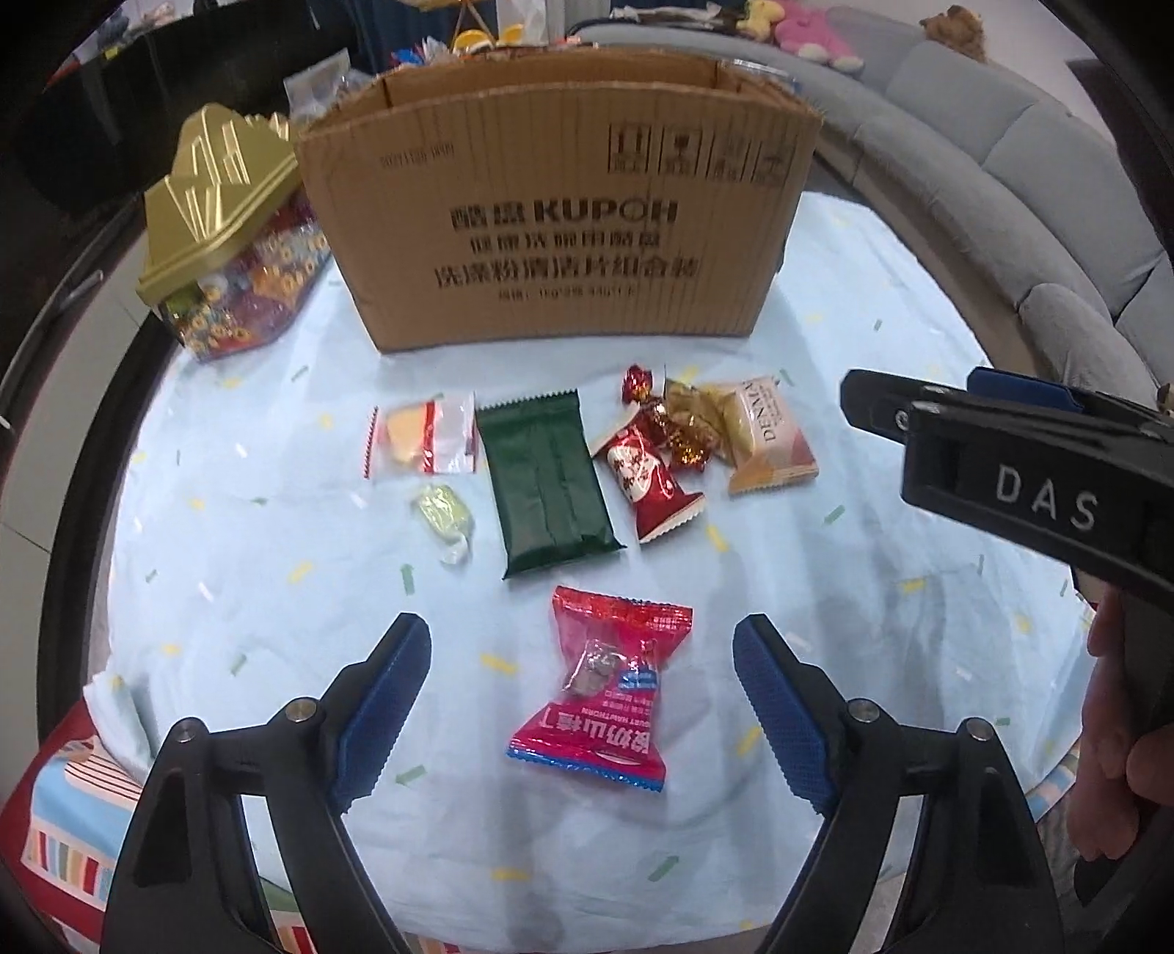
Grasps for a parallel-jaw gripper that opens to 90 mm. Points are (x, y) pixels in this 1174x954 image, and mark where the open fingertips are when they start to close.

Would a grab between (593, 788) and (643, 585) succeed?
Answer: Yes

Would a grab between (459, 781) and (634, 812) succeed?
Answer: No

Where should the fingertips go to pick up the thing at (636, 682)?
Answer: [[536, 668], [671, 711]]

